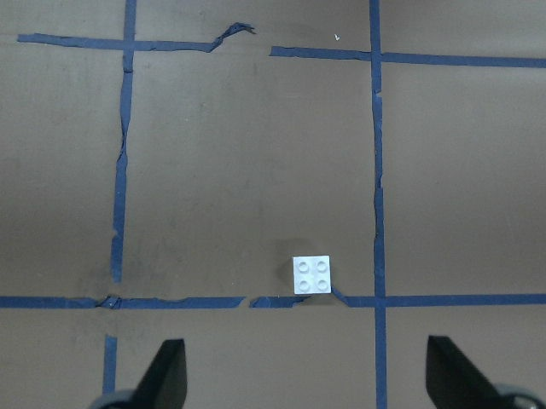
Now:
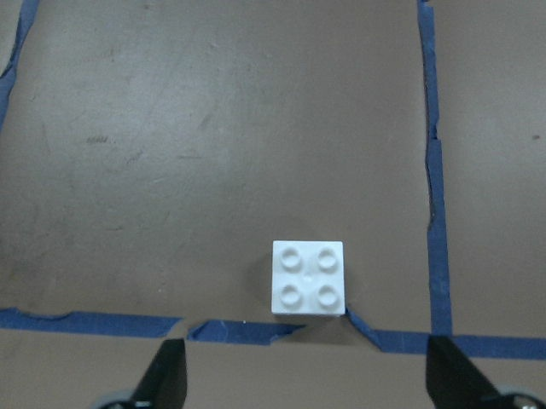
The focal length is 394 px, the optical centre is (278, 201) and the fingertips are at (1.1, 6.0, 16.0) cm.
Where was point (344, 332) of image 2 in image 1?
[330, 298]
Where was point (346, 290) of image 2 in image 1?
[331, 279]
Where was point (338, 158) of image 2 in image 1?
[324, 202]
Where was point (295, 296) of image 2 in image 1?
[306, 285]
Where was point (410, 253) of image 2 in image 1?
[364, 255]
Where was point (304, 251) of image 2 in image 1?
[310, 262]
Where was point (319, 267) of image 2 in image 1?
[317, 270]
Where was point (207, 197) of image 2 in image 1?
[252, 229]
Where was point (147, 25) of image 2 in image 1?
[204, 119]
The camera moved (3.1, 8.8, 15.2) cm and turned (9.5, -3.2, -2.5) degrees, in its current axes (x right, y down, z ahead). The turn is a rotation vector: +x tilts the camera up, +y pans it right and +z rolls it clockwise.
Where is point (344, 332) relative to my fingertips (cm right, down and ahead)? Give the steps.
In image 1: (330, 298)
Lens distortion: small
With the camera's turn undone = (330, 298) rotated by (-9.5, 3.2, 2.5) degrees = (350, 375)
Shift in y = 375 - 332 = 43 px
Pixels from centre = 375 - 201 = 174 px
Depth = (focal length · move down - pixels from centre · move ahead) / shift = (394 · 8.8 - 174 · 15.2) / 43 = (3467.2 - 2644.8) / 43 = 822.4 / 43 = 19.1 cm
Right of the camera = (x - centre x) · depth / focal length = (344 - 278) · 19.1 / 394 = 3.2 cm
Down from the camera = (y - centre y) · depth / focal length = (332 - 201) · 19.1 / 394 = 6.4 cm
From the fingertips = (right, down, depth) - fingertips = (3.2, 6.4, 19.1) - (1.1, 6.0, 16.0) = (2.1, 0.4, 3.1) cm
Between the fingers? no
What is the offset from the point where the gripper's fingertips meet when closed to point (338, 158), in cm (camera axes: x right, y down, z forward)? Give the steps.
In image 1: (324, 202)
Lens distortion: small
With the camera's turn undone = (324, 202) rotated by (-9.5, 3.2, 2.5) degrees = (346, 271)
Shift in y = 271 - 158 = 113 px
Pixels from centre = 271 - 201 = 70 px
Depth = (focal length · move down - pixels from centre · move ahead) / shift = (394 · 8.8 - 70 · 15.2) / 113 = (3467.2 - 1064) / 113 = 2403.2 / 113 = 21.3 cm
Right of the camera = (x - centre x) · depth / focal length = (338 - 278) · 21.3 / 394 = 3.2 cm
Down from the camera = (y - centre y) · depth / focal length = (158 - 201) · 21.3 / 394 = -2.3 cm
From the fingertips = (right, down, depth) - fingertips = (3.2, -2.3, 21.3) - (1.1, 6.0, 16.0) = (2.1, -8.3, 5.3) cm
Between the fingers? no
